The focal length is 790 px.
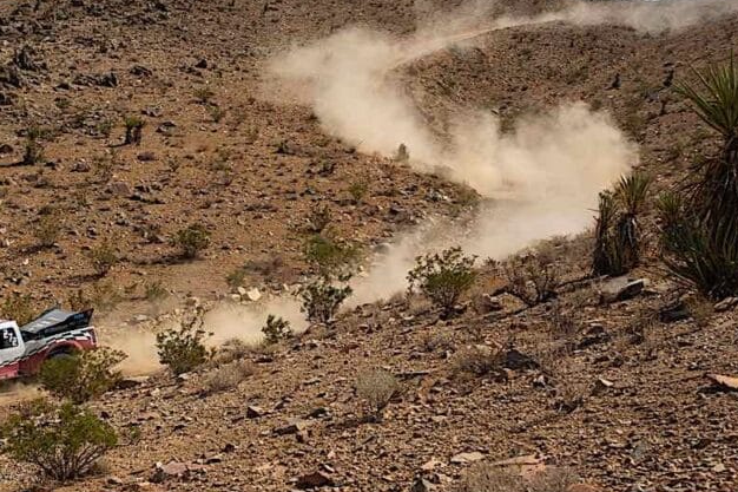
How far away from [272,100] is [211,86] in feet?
12.0

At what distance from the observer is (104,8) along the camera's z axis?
52166mm

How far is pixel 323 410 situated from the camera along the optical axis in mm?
10683

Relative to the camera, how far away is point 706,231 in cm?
1283

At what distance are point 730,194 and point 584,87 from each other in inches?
1412

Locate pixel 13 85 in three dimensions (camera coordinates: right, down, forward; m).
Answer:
(-17.21, -7.78, 36.66)

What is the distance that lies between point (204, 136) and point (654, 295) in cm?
2480

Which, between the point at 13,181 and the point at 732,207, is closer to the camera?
the point at 732,207

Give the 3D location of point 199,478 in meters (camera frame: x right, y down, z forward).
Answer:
(-1.94, 2.65, 8.98)

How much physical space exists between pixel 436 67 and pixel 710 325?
40997 mm

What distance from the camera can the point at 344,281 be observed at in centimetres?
2057

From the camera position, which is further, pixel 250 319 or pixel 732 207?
pixel 250 319

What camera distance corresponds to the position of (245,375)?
13373mm

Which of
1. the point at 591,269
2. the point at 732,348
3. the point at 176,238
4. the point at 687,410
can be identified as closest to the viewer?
the point at 687,410

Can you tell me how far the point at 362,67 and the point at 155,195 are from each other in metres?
25.0

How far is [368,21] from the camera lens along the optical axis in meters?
58.8

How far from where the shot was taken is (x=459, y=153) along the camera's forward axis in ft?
131

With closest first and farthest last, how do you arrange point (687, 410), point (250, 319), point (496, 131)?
1. point (687, 410)
2. point (250, 319)
3. point (496, 131)

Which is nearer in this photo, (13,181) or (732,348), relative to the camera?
(732,348)

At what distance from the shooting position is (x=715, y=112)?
13006 millimetres

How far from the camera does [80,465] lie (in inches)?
382

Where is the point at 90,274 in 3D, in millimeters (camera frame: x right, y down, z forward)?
(-7882, 806, 21743)

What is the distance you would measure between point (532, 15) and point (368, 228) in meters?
41.8
